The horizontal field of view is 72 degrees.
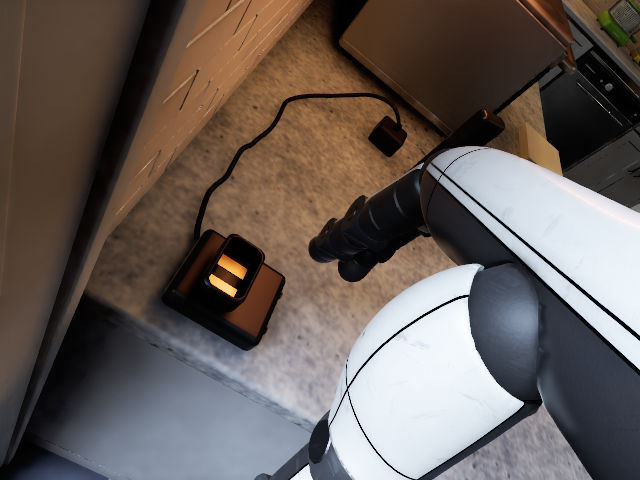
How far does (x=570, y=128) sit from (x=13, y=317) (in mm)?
3444

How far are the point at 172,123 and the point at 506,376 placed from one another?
0.285m

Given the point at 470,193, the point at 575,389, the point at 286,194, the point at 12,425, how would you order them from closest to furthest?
the point at 575,389 → the point at 470,193 → the point at 286,194 → the point at 12,425

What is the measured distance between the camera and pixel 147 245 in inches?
15.12

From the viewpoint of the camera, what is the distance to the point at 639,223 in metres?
0.089

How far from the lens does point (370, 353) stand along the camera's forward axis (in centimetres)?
11.3

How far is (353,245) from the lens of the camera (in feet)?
0.773

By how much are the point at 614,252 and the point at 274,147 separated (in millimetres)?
482

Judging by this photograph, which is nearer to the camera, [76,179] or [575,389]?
[575,389]

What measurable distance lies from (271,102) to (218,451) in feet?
1.644

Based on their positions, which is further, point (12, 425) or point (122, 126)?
point (12, 425)

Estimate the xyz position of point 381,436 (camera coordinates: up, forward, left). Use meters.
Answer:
(-0.050, 0.111, -0.016)

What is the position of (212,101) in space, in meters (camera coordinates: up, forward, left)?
(0.134, 0.426, 0.104)

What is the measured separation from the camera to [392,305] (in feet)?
0.378

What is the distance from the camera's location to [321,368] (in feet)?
1.384

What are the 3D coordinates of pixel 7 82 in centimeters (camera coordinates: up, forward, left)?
(2.9, 8.2, 5.8)

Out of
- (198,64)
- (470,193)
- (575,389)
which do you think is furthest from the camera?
(198,64)

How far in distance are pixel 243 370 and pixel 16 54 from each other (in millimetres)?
332

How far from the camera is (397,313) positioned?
0.111m

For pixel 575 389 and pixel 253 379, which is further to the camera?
pixel 253 379

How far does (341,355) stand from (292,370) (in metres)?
0.061

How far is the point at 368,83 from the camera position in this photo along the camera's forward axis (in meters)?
0.749

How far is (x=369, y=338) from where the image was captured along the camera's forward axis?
0.116 metres
